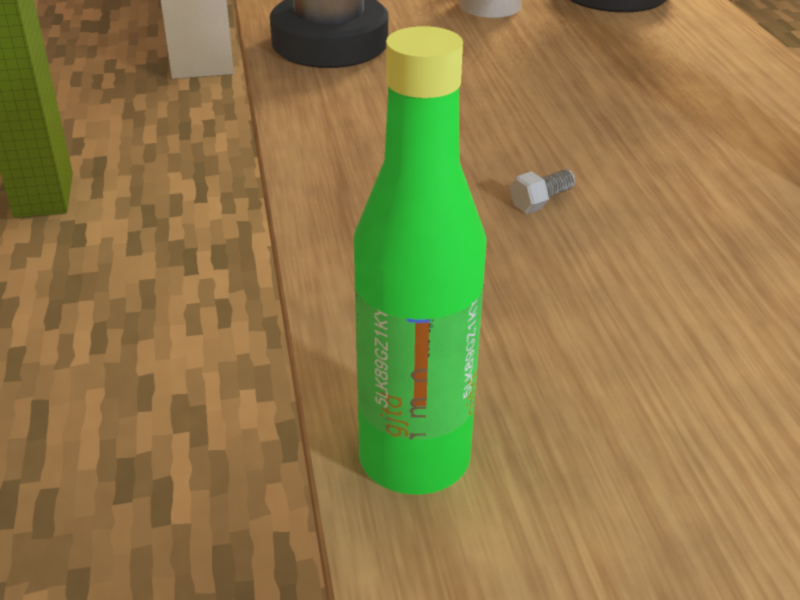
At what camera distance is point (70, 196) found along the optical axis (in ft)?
6.24

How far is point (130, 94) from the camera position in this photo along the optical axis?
225.8 cm

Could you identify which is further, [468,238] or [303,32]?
[303,32]

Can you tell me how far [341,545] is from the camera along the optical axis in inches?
18.72

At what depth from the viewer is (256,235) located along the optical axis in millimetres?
1798

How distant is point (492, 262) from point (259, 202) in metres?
1.28

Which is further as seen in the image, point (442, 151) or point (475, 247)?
point (475, 247)

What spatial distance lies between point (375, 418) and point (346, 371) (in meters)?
0.10

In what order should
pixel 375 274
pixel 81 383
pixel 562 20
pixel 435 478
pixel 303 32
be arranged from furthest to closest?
pixel 81 383 > pixel 562 20 > pixel 303 32 > pixel 435 478 > pixel 375 274

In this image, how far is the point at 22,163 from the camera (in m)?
1.77

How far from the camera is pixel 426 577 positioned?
1.512 feet

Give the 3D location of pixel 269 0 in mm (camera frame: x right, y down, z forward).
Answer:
(-140, -321, 1049)

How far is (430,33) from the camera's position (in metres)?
0.39

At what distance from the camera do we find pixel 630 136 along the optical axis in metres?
0.81

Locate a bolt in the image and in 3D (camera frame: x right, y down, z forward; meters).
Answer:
[539, 189], at (0.100, -0.079, 0.703)

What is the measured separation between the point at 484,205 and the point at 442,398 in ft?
0.94

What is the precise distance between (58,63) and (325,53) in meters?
1.71

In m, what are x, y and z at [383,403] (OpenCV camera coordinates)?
(-0.008, 0.050, 0.469)
